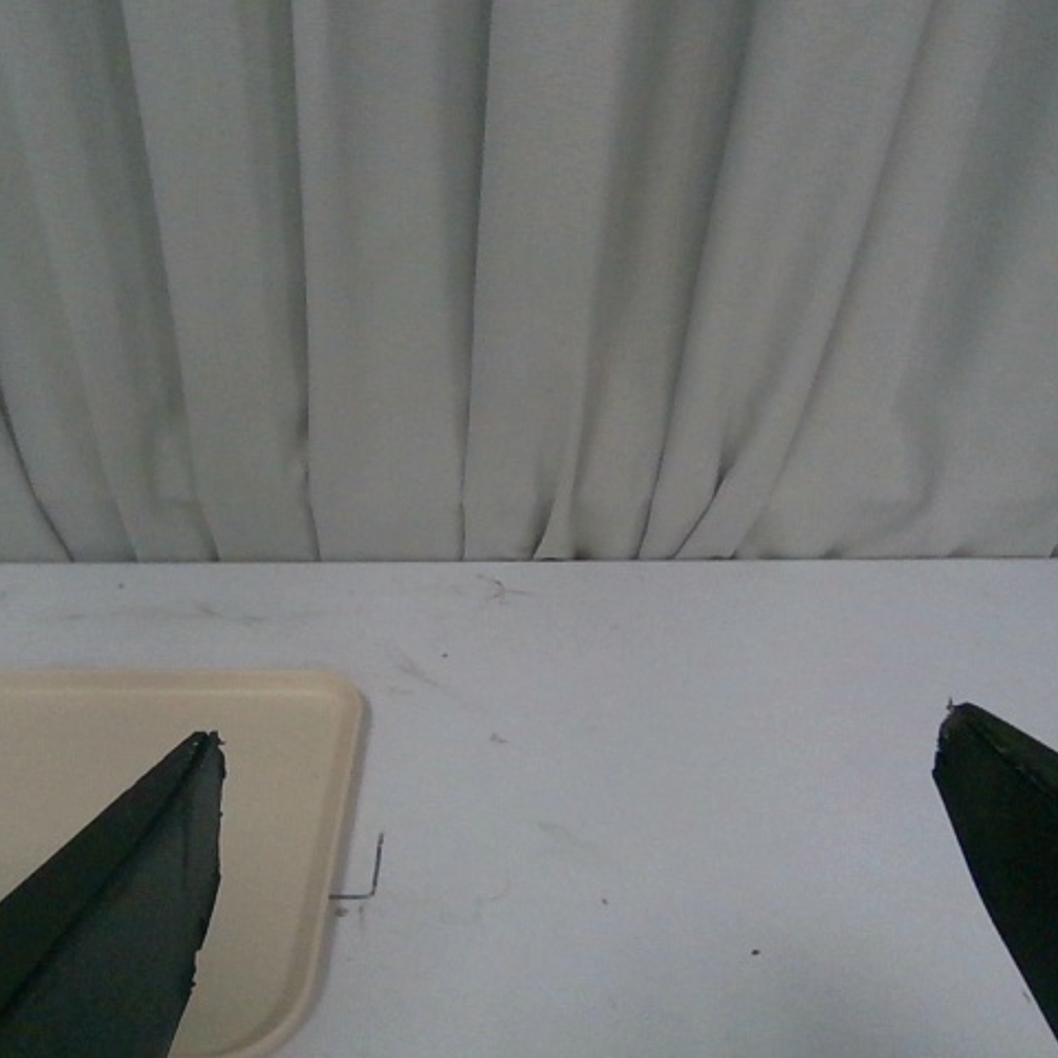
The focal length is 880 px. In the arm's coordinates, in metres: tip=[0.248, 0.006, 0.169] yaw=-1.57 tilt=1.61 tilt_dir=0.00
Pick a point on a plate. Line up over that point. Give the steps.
Plate: at (34, 796)
Spot straight below the gripper: below the picture
Offset right in the picture: about -0.229 m
Offset up in the picture: about 0.246 m
Picture right, in the arm's axes = (cos(yaw), sin(yaw)) = (cos(-1.57), sin(-1.57)) = (0.001, -1.000)
Picture up, in the arm's axes = (-sin(yaw), cos(yaw)) = (1.000, 0.001)
Move = offset right * picture right + offset up * picture up = -0.229 * (0.001, -1.000) + 0.246 * (1.000, 0.001) = (0.246, 0.229) m
Goal = tip + move = (0.248, 0.006) + (0.246, 0.229) = (0.494, 0.235) m
Distance to move = sqrt(0.246^2 + 0.229^2) = 0.336 m
Already lined up (within 0.02 m)? 0.336 >= 0.02, so no
